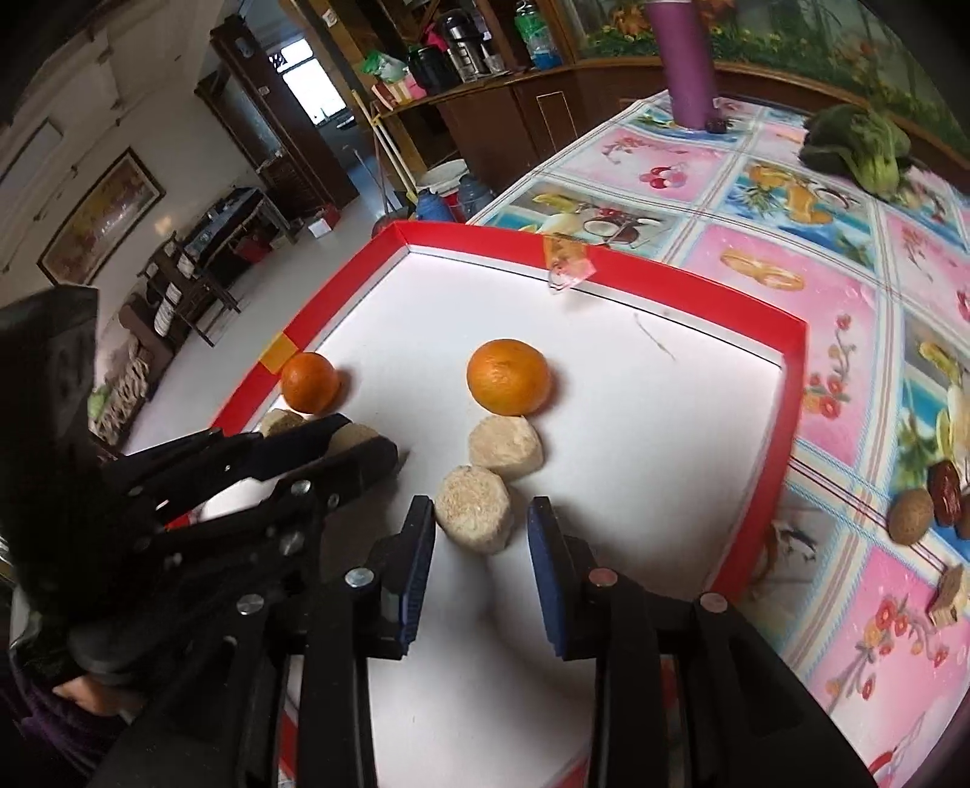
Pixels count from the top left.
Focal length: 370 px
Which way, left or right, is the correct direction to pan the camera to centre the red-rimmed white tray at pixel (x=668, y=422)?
right

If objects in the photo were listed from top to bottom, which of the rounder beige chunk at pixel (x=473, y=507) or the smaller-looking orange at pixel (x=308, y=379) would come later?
the rounder beige chunk

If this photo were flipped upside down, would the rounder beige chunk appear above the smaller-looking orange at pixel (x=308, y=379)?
yes

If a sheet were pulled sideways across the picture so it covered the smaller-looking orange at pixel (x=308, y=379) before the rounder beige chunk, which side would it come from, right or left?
left

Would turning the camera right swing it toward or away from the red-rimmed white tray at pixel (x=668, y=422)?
toward

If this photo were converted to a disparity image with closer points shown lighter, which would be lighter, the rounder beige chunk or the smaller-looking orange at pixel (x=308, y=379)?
the rounder beige chunk

